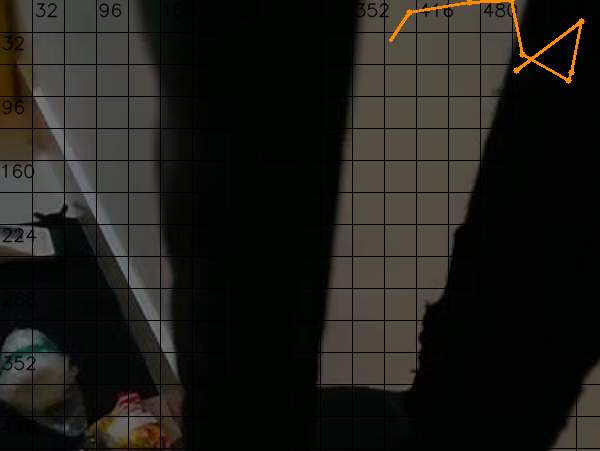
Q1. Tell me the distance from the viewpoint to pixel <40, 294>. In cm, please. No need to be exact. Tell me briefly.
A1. About 59 cm from the camera.

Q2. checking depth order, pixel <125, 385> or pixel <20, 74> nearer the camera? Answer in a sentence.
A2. Pixel <125, 385> is closer.

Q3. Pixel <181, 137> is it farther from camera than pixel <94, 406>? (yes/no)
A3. no

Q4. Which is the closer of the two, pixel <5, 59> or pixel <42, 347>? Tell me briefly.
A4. Pixel <42, 347>.

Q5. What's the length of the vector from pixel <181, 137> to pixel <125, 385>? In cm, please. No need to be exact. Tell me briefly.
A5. Approximately 51 cm.

